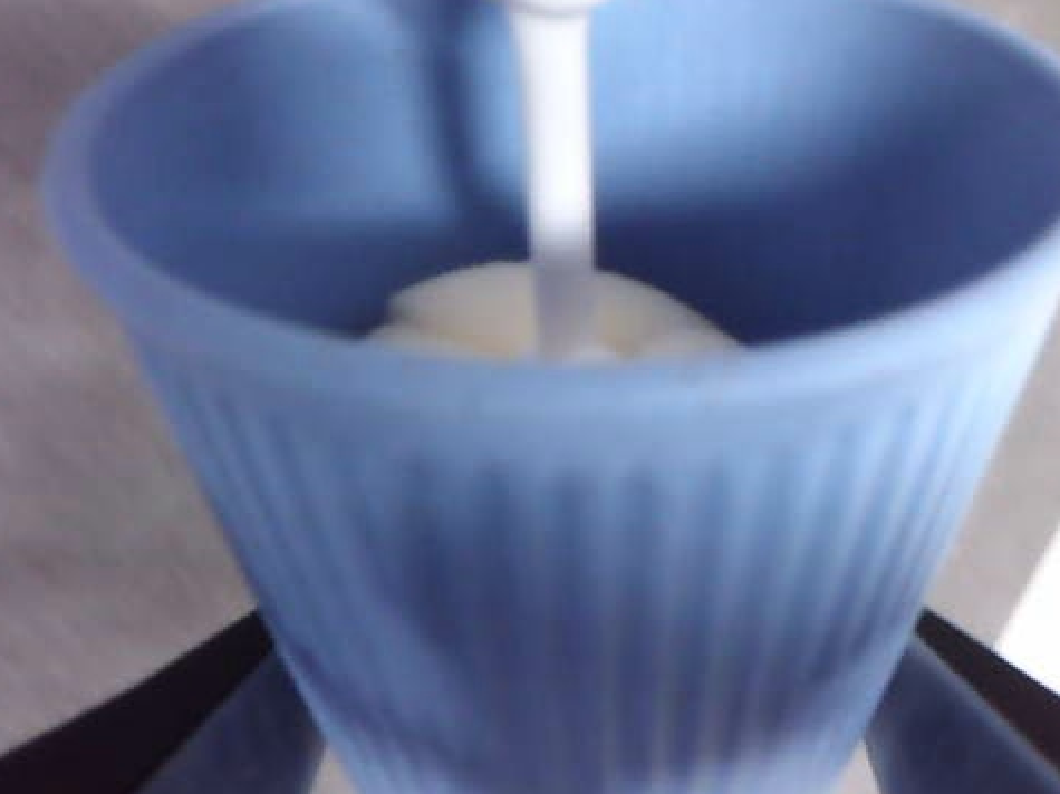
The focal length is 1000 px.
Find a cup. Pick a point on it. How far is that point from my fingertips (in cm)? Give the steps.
Where the fingertips would meet: pixel (597, 596), depth ≈ 13.4 cm
Cup: pixel (603, 451), depth ≈ 5.5 cm
Forward = object depth − fingertip depth = 5.5 − 13.4 = -7.9 cm
Right of the fingertips ≈ 0.0 cm
Down from the fingertips ≈ -2.3 cm
Straight-line distance = √(forward² + right² + down²) = √((-7.9)² + 0.0² + (-2.3)²) = 8.2 cm
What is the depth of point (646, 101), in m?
0.12
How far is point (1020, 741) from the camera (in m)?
0.09
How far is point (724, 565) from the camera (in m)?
0.06
